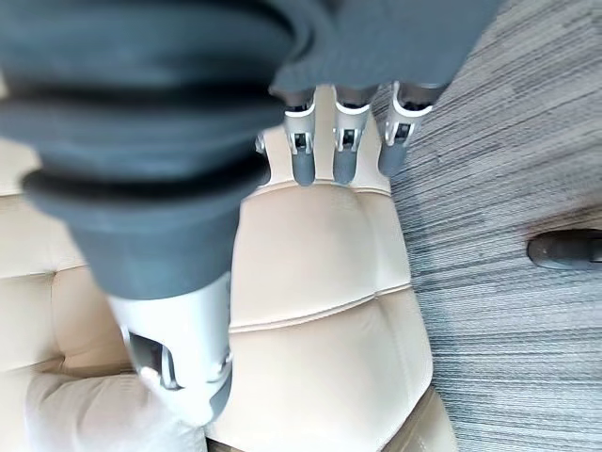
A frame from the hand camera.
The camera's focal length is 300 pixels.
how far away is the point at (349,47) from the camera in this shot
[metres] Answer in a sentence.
In this image, the depth of the point at (349,47) is roughly 0.061 m.

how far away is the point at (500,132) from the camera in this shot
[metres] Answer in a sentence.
In this image, the depth of the point at (500,132) is roughly 0.574 m.

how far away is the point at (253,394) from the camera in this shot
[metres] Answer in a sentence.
In this image, the depth of the point at (253,394) is roughly 0.408 m.

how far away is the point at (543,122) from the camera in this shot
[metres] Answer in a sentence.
In this image, the depth of the point at (543,122) is roughly 0.534 m.

